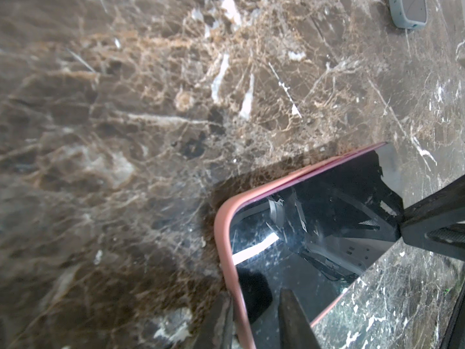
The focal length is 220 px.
Q: Would shoving the light blue case located at (402, 21) leftward bring it closer to the middle of the picture?
[A] yes [B] no
A: A
Q: If the light blue case located at (402, 21) swapped spots with whatever lies at the centre of the frame, would the centre item head left or right?
[A] left [B] right
A: B
